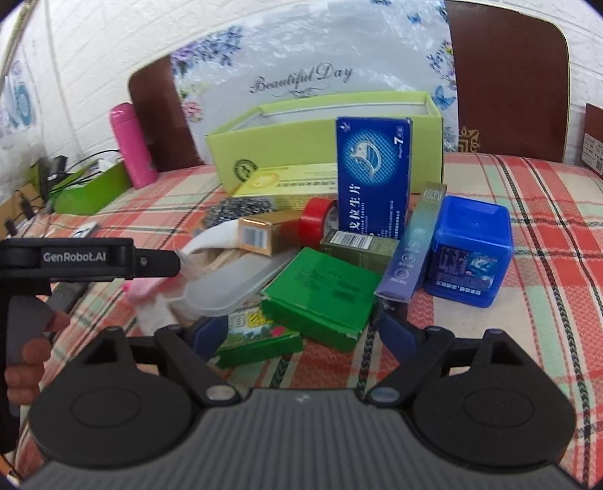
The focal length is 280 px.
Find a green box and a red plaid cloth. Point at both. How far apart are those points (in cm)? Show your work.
Green box: at (323, 298), depth ≈ 16.4 cm
Red plaid cloth: at (537, 313), depth ≈ 14.6 cm
Offset in the image plane ≈ 16.1 cm
Depth offset = 16.4 - 14.6 = 1.8 cm
Distance = √(offset in the image plane² + depth offset²) = √(16.1² + 1.8²) = 16.2 cm
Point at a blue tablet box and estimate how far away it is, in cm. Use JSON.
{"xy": [373, 147], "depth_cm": 18.9}
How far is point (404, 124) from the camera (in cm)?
17.1
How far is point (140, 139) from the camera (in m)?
0.508
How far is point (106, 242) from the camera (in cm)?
12.6
